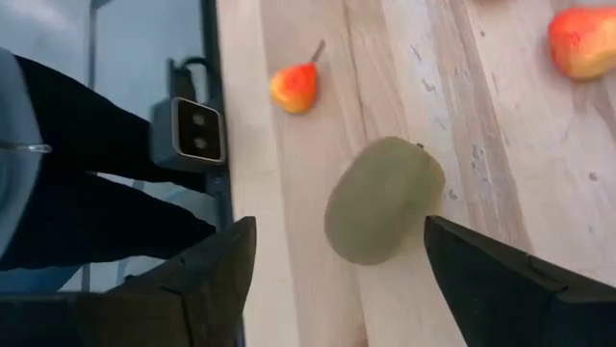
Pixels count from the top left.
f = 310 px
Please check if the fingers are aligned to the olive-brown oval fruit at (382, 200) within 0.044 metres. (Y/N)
Y
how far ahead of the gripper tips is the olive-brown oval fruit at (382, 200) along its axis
3.8 centimetres
